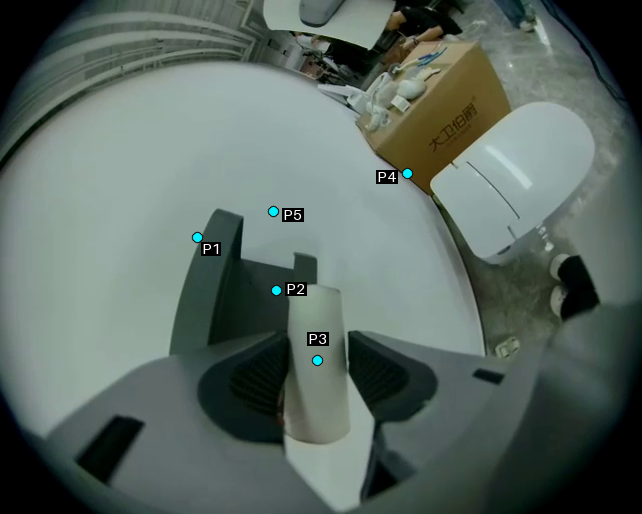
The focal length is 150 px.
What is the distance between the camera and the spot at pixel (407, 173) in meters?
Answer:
0.751
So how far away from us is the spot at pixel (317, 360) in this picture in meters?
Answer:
0.087
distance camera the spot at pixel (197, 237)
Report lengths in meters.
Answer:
0.168
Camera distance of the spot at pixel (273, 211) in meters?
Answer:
0.242
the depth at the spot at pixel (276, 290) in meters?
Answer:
0.182
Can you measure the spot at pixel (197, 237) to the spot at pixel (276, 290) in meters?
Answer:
0.130
